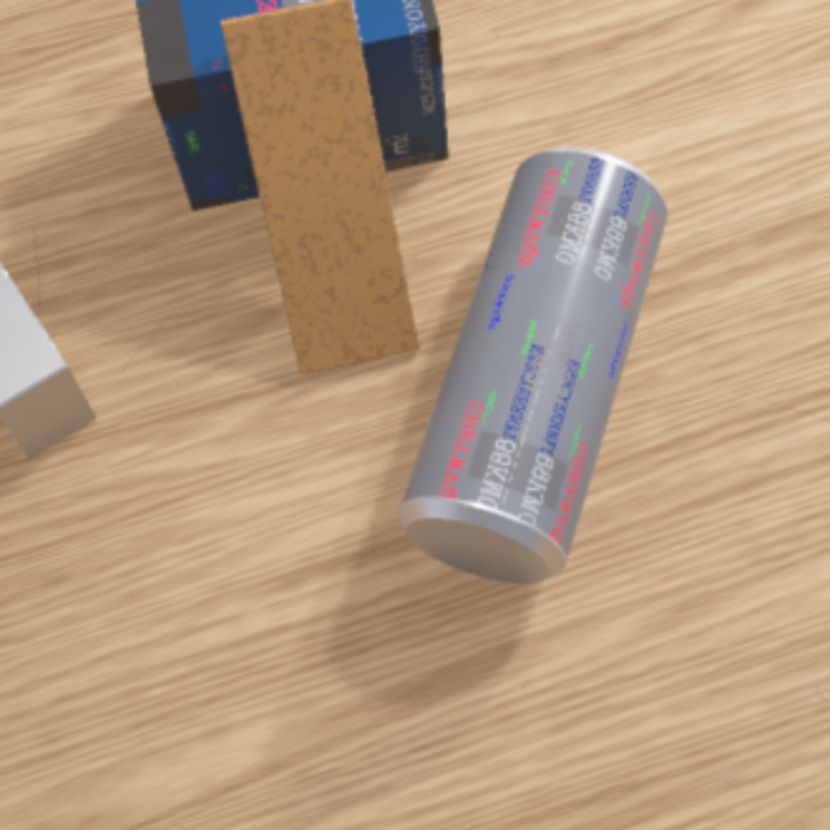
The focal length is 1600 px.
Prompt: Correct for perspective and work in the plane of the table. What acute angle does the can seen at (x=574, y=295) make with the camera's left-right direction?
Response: 72 deg

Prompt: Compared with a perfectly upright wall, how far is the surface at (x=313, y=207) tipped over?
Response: 44 deg

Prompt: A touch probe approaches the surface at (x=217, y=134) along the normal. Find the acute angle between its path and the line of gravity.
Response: 90 deg

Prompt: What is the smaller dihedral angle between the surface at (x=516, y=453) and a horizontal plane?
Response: 12 deg

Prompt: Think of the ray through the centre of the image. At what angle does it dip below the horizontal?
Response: 65 deg

